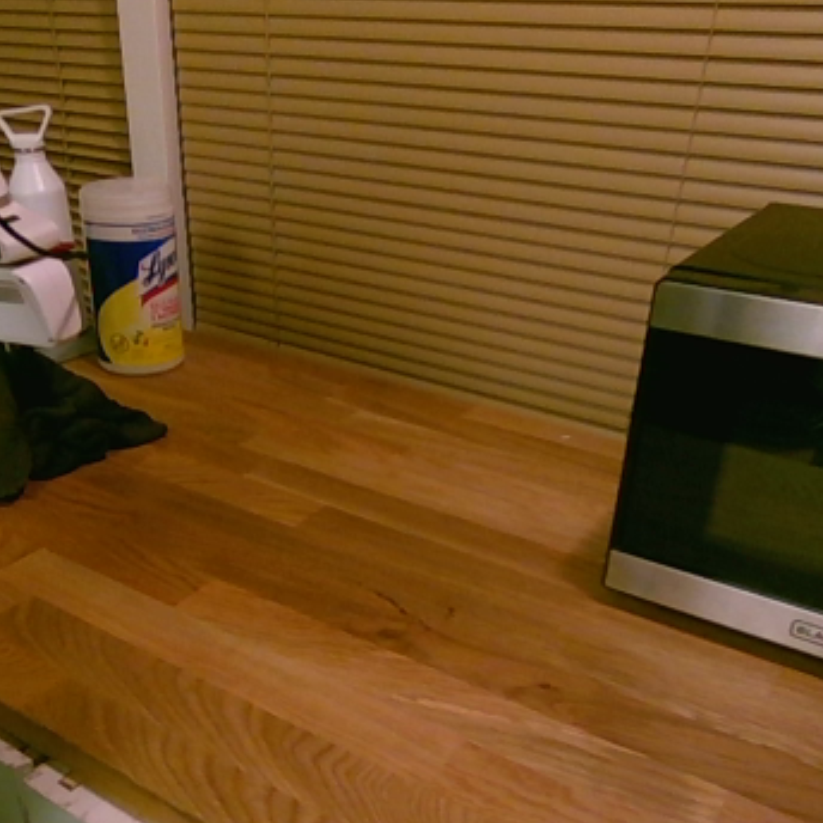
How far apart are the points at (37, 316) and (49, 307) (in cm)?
1.5
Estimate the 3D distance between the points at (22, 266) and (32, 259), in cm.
1.6
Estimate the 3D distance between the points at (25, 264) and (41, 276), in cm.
1.7
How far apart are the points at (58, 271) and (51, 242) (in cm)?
2.5
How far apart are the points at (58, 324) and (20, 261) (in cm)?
5.9
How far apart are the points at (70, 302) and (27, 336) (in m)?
0.05
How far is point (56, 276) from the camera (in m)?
0.83
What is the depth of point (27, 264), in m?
0.81
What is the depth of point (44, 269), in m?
0.82
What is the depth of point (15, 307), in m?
0.84
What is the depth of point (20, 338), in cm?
85.8
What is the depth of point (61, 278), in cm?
83.2
